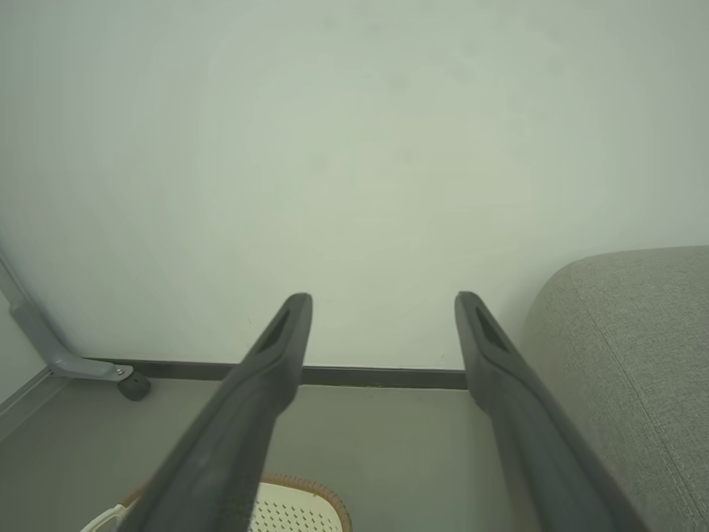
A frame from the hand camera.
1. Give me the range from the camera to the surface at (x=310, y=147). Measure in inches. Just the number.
20.7
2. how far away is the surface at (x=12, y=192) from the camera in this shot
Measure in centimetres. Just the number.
69.5
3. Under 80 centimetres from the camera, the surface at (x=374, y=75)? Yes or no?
Yes
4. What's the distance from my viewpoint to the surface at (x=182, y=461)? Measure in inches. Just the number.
2.4
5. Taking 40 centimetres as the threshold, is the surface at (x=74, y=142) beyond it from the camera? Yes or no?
Yes
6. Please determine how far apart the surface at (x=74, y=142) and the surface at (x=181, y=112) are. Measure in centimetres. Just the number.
20.5
